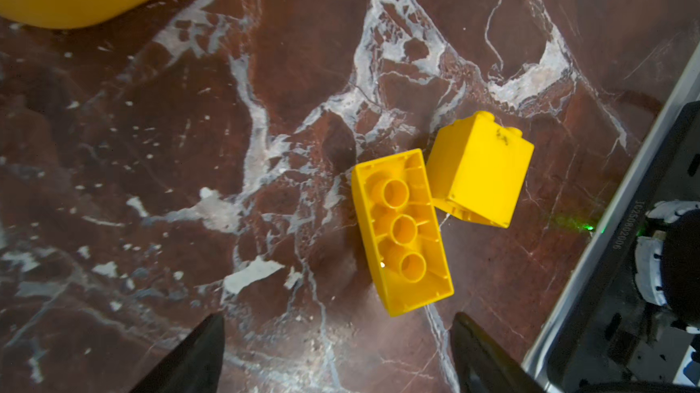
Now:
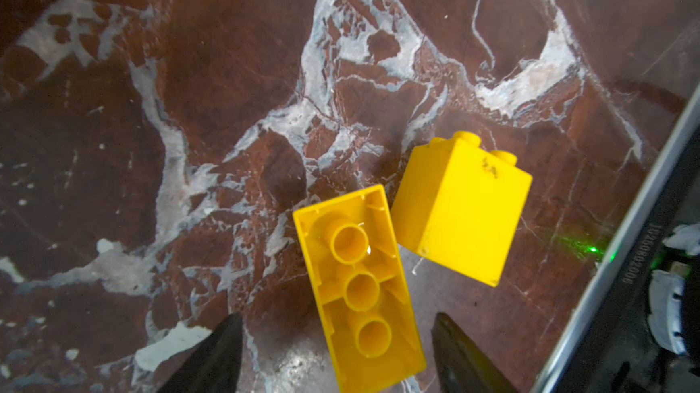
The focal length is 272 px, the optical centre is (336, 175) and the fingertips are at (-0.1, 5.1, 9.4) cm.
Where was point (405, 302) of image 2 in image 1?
[437, 241]
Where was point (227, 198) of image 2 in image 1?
[297, 161]
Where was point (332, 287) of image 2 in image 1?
[381, 226]
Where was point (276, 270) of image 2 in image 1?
[331, 220]
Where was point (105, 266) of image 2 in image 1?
[206, 208]
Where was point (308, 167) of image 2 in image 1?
[357, 141]
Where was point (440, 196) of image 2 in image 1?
[465, 157]
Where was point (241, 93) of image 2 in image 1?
[309, 82]
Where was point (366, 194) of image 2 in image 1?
[408, 155]
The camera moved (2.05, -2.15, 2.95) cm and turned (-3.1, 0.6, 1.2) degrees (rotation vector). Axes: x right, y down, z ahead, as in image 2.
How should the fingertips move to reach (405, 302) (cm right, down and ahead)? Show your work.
Match in image 1: (437, 241)
Lens distortion: small
With the camera's turn undone = (437, 241) rotated by (3.1, -0.6, -1.2) degrees = (434, 223)
Shift in y = 223 - 302 = -79 px
Pixels from centre = 223 - 175 = 48 px
Depth = (focal length * move down - pixels from centre * move ahead) / shift = (272 * (-2.15) - 48 * 2.95) / (-79) = (-584.8 - 141.6) / (-79) = -726.4 / (-79) = 9.2 cm
Right of the camera ≈ 2.3 cm
Down from the camera ≈ 4.0 cm
Offset = (right, down, depth) - fingertips = (2.3, 4.0, 9.2) - (-0.1, 5.1, 9.4) = (2.4, -1.1, -0.2) cm
Would closing now pinch that exact spot? maybe
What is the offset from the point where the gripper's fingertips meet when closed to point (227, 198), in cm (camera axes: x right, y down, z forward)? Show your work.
Match in image 1: (297, 161)
Lens distortion: small
With the camera's turn undone = (297, 161) rotated by (3.1, -0.6, -1.2) degrees = (293, 147)
Shift in x = 293 - 227 = 66 px
Pixels from centre = 293 - 336 = -43 px
Depth = (focal length * move right - pixels from centre * move ahead) / shift = (272 * 2.05 - (-43) * 2.95) / 66 = (557.6 - (-126.85)) / 66 = 684.45 / 66 = 10.4 cm
Right of the camera = (x - centre x) * depth / focal length = (227 - 336) * 10.4 / 272 = -4.2 cm
Down from the camera = (y - centre y) * depth / focal length = (198 - 175) * 10.4 / 272 = 0.9 cm
Offset = (right, down, depth) - fingertips = (-4.2, 0.9, 10.4) - (-0.1, 5.1, 9.4) = (-4.1, -4.2, 1.0) cm
Would closing now pinch that exact spot? no
